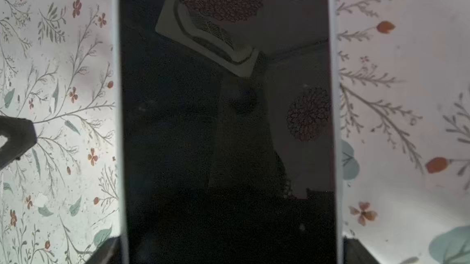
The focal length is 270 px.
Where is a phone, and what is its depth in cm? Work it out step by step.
Pixel: (227, 69)
Opposite edges: (116, 141), (338, 134)
Apparent span = √((338 − 116)² + (141 − 134)²) = 222 px
Real span ≈ 7.1 cm
Depth = focal length × real span / apparent span = 270 × 7.1 / 222 = 8.6 cm
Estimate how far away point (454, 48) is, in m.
0.116
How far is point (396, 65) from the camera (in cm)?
12.6
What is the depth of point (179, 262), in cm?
8.8
